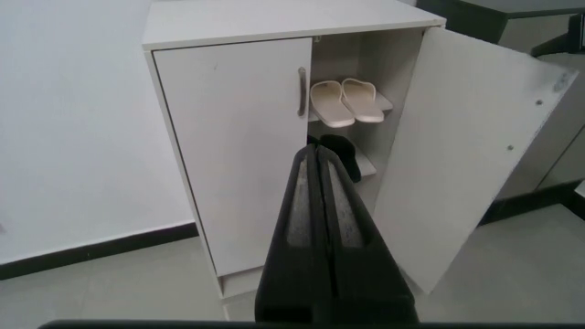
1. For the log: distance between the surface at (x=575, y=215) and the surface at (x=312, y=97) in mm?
approx. 1461 millimetres
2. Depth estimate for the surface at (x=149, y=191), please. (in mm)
approx. 1024 millimetres
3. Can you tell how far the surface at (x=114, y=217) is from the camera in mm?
approx. 1048 millimetres
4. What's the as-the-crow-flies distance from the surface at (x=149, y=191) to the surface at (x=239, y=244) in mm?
approx. 407 millimetres
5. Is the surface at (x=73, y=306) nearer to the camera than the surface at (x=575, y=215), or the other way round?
the surface at (x=73, y=306)
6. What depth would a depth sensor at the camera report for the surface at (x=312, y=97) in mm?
approx. 765 millimetres
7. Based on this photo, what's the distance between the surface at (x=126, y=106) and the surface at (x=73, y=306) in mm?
approx. 728 millimetres
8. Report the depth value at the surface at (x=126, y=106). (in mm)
approx. 821 millimetres
